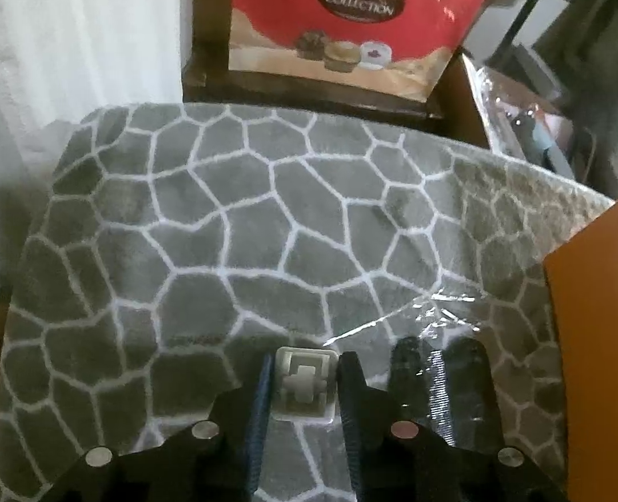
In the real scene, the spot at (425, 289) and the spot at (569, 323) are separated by 0.09 m, point to point.
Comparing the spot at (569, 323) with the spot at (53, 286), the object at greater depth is the spot at (569, 323).
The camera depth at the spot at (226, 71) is 0.47 m.
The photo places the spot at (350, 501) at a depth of 0.11 m.
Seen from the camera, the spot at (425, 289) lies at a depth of 0.16 m.
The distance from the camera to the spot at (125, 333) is 0.12 m.
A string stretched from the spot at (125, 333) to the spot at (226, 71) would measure 0.46 m.
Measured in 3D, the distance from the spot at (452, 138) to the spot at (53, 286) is 0.58 m.
